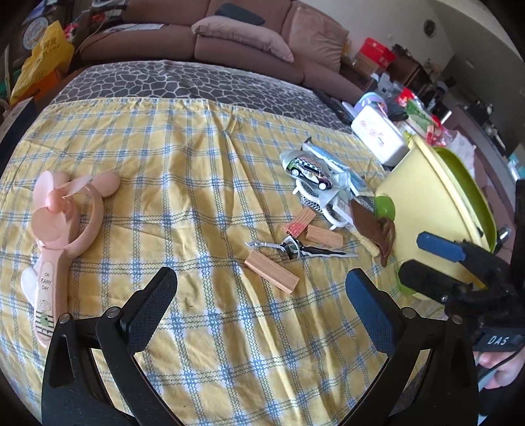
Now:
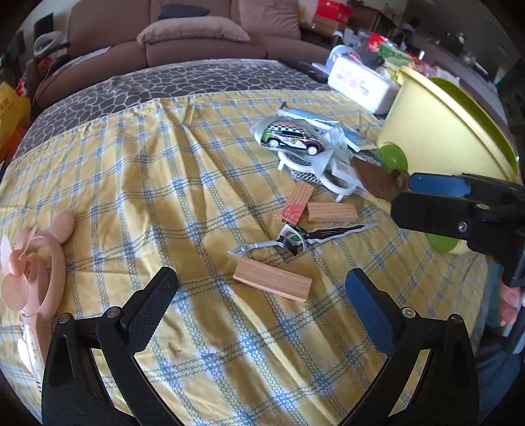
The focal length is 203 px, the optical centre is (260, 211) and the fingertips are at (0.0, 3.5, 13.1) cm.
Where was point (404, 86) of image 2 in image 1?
[412, 151]
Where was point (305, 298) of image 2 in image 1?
[292, 290]
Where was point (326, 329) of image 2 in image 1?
[301, 319]
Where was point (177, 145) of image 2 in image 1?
[219, 149]
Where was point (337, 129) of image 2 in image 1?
[346, 174]
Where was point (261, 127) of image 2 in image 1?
[289, 157]
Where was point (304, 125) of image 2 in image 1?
[322, 164]
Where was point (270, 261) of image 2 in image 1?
[273, 258]
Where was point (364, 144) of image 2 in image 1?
[364, 191]
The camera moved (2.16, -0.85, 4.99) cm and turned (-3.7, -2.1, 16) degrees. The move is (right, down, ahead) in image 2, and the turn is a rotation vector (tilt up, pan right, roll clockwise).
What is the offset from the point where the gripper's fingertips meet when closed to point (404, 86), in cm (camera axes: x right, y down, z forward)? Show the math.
Same point in image 1: (412, 151)
Lens distortion: too large to triangulate
Depth ≈ 16.9 cm
Right of the camera ≈ 18.0 cm
Down from the camera ≈ -15.7 cm
Offset = (right, down, depth) - fingertips = (18.0, -15.7, 16.9) - (0.0, 3.5, 13.1) = (18.0, -19.2, 3.8) cm
Would the fingertips close on that exact spot? no
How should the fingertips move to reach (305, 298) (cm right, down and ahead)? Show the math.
Same point in image 1: (292, 290)
Lens distortion: small
Without the rotation = (292, 290) rotated by (3.7, 2.1, -16) degrees = (317, 263)
Disparity in y = 263 - 298 = -35 px
Pixels from centre = 263 - 211 = 52 px
Depth = (focal length × move down - pixels from centre × move ahead) / disparity = (203 × (-0.85) - 52 × 4.99) / (-35) = (-172.55 - 259.48) / (-35) = -432.03 / (-35) = 12.3 cm
Right of the camera ≈ 3.0 cm
Down from the camera ≈ 5.7 cm
Offset = (right, down, depth) - fingertips = (3.0, 5.7, 12.3) - (0.0, 3.5, 13.1) = (3.0, 2.2, -0.8) cm
Would the fingertips close on that exact spot? no
